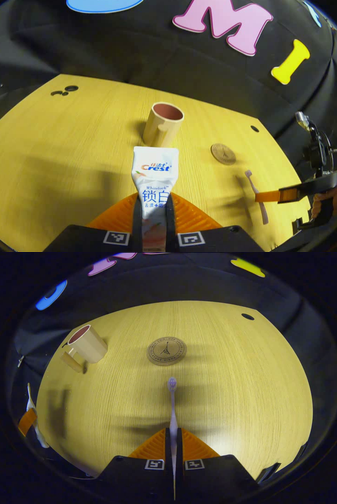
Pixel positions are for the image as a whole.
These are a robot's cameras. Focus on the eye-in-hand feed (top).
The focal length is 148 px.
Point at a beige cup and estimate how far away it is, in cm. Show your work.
Location: (163, 123)
Opposite edges: (146, 120), (178, 131)
Apparent size = √((178 − 146)² + (131 − 120)²) = 34 px
Real size ≈ 7.5 cm
Depth = focal length × real size / apparent size = 148 × 7.5 / 34 = 32.6 cm
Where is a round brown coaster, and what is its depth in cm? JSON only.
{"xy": [223, 153], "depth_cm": 41.7}
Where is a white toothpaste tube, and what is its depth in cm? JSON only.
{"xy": [155, 173], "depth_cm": 13.5}
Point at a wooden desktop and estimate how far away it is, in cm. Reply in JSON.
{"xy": [45, 144], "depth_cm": 26.5}
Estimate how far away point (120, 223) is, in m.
0.083
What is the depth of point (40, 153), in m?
0.244
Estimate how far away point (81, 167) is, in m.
0.261
